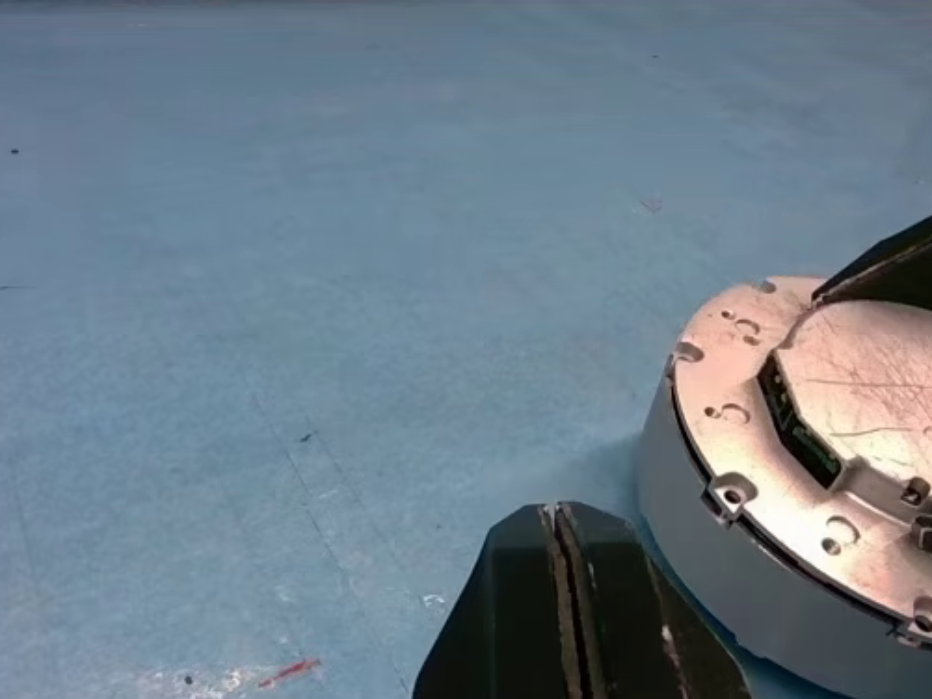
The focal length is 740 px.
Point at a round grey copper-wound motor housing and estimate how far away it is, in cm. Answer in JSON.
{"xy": [808, 424], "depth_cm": 12.8}
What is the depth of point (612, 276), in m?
0.248
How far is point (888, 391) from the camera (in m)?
0.135
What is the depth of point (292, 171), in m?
0.275
